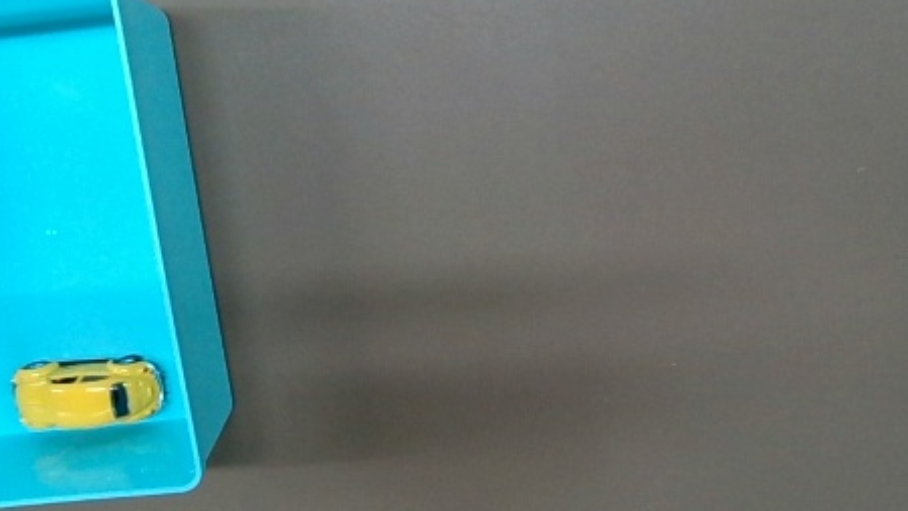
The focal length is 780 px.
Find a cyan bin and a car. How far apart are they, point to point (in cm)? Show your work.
Cyan bin: at (5, 211), depth ≈ 56.7 cm
Car: at (89, 392), depth ≈ 55.5 cm
Offset across the image ≈ 14.7 cm
Depth offset = 56.7 - 55.5 = 1.2 cm
Straight-line distance = sqrt(offset across the image^2 + depth offset^2) = sqrt(14.7^2 + 1.2^2) = 14.7 cm
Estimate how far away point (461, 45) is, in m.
0.542
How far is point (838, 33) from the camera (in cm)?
53.8
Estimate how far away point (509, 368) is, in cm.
58.6
